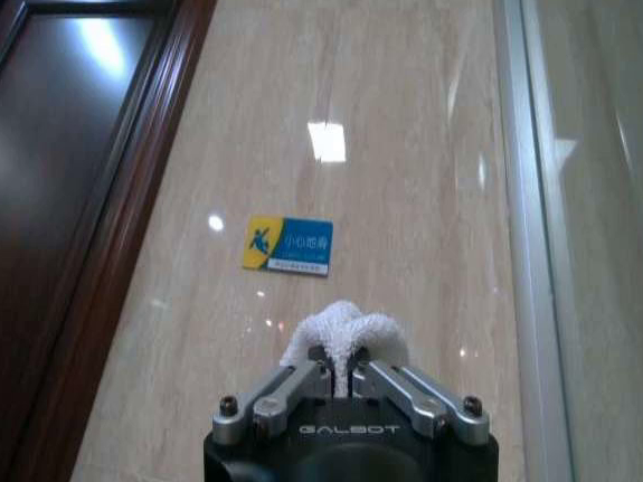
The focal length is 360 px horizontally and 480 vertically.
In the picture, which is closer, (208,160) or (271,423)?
(271,423)

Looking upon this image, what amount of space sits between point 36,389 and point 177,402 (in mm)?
309

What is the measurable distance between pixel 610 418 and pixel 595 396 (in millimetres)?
18

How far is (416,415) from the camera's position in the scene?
128mm

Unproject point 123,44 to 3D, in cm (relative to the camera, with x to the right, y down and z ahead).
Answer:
(-46.8, -34.9, 84.5)

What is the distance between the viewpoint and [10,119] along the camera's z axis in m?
0.805

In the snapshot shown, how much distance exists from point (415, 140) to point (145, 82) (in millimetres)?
605

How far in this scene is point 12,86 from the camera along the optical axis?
844mm

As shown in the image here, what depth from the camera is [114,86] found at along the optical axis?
797mm

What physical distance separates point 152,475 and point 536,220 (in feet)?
1.615

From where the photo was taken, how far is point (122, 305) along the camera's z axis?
19.13 inches

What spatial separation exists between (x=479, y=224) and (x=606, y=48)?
0.949 feet

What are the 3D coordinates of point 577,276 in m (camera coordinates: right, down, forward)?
(0.284, 0.030, 0.404)

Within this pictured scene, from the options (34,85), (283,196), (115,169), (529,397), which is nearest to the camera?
(529,397)

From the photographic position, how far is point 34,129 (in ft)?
2.571

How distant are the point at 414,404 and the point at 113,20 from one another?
1.034 metres

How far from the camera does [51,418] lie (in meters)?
0.432

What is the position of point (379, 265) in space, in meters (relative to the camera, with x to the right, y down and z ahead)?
(0.074, 0.023, 0.465)

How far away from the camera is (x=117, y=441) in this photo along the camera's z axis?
42.5 cm

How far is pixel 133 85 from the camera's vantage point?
0.790 m

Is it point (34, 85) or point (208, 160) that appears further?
point (34, 85)

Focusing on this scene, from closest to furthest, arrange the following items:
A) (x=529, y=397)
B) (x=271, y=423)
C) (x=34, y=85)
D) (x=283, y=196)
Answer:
1. (x=271, y=423)
2. (x=529, y=397)
3. (x=283, y=196)
4. (x=34, y=85)

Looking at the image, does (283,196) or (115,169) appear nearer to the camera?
(283,196)
